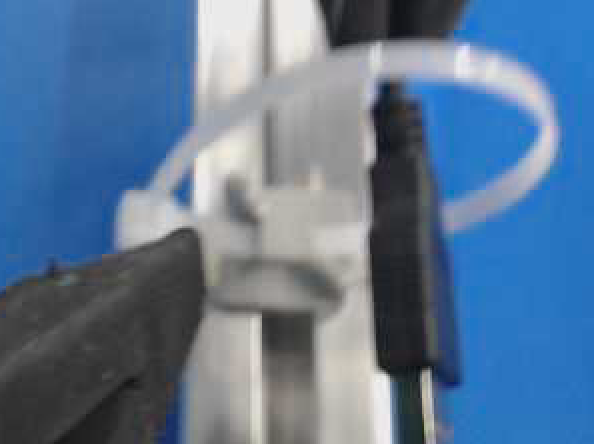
**Question:** What's nearer the camera in this picture, the point at (177, 19) or the point at (241, 391)?
[a] the point at (177, 19)
[b] the point at (241, 391)
**Answer:** b

**Question:** Depth of the point at (267, 439) from the viewer?
[a] 34.8cm
[b] 18.4cm
**Answer:** b

**Question:** Distance between the point at (23, 191) and the point at (245, 251) please
[a] 12.3cm
[b] 26.5cm
[c] 5.7cm
**Answer:** c

**Question:** What distance separates the point at (267, 439) from the point at (347, 407)?
**Answer:** 1.3cm

**Question:** Quick one: depth of the point at (347, 407)?
[a] 35.8cm
[b] 18.8cm
[c] 9.8cm
[d] 5.1cm
**Answer:** b

**Question:** how far away is the point at (343, 399) from the camera in this shot
[a] 30.6cm
[b] 18.8cm
**Answer:** b

**Question:** What's the difference between how far the point at (23, 191) is and how far the point at (245, 251) is from the camera?
[a] 3.9cm
[b] 7.0cm
**Answer:** a

